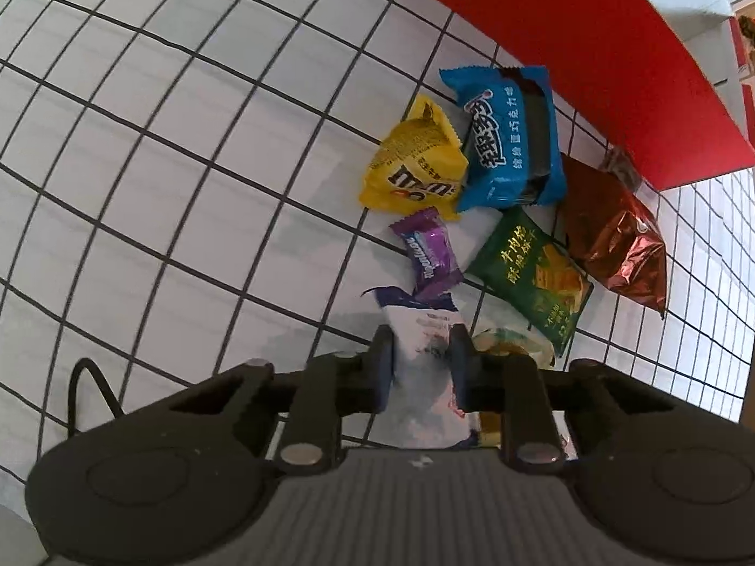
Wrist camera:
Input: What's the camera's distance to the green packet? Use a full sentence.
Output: The camera sees the green packet at a depth of 8.3 inches.
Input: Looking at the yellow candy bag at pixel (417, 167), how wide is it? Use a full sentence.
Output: The width of the yellow candy bag at pixel (417, 167) is 1.6 inches.
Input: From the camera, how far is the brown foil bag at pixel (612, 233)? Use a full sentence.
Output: The depth of the brown foil bag at pixel (612, 233) is 8.1 inches.
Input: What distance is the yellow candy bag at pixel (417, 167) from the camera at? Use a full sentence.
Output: The distance from the camera to the yellow candy bag at pixel (417, 167) comes out to 6.7 inches.
